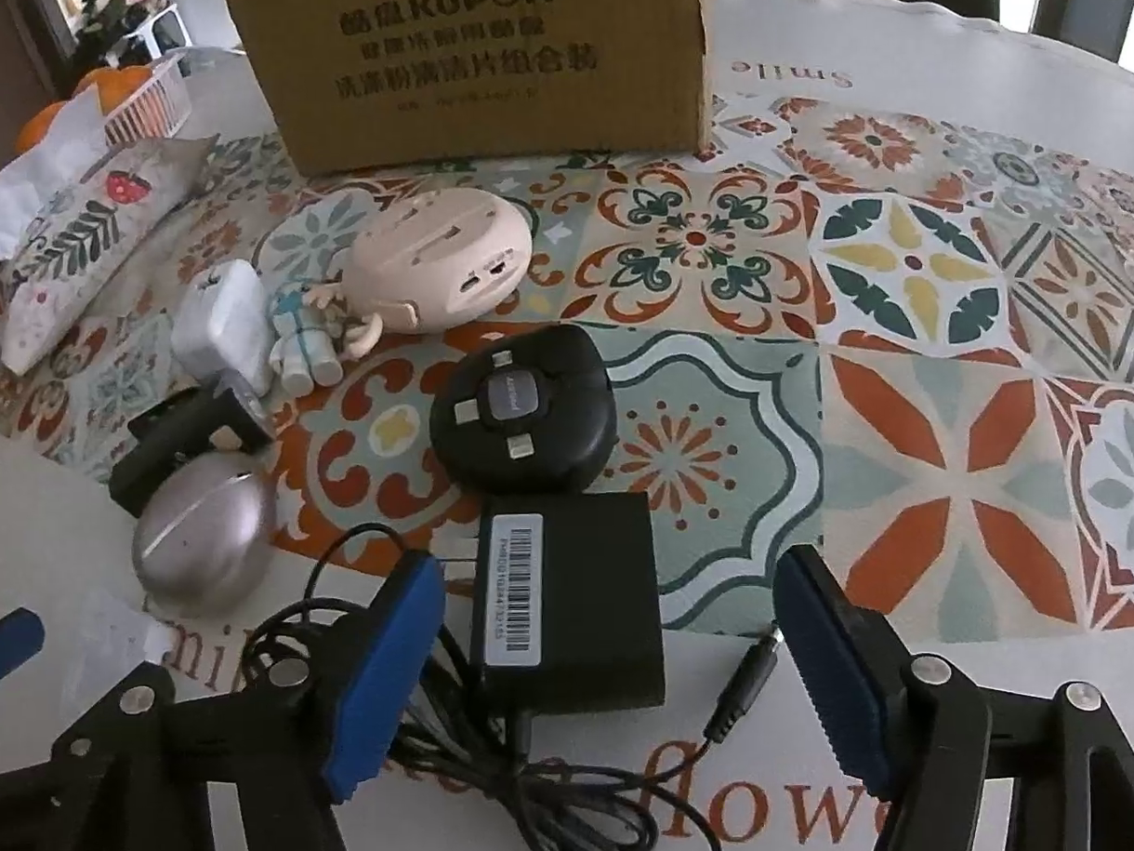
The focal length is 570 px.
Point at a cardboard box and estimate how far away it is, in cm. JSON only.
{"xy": [518, 4], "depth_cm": 19.3}
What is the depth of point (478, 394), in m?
0.158
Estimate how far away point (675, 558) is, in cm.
15.3
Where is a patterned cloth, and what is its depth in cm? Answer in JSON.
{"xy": [1035, 393], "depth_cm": 16.7}
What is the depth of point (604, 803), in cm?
10.8
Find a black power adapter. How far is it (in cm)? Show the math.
Position in the image: (564, 574)
Opposite edges: (475, 607), (658, 601)
Size in pixels = sqrt((658 - 475)**2 + (607 - 601)**2) = 183 px
True size ~ 4.0 cm
Depth = focal length * true size / size in pixels = 570 * 4.0 / 183 = 12.5 cm
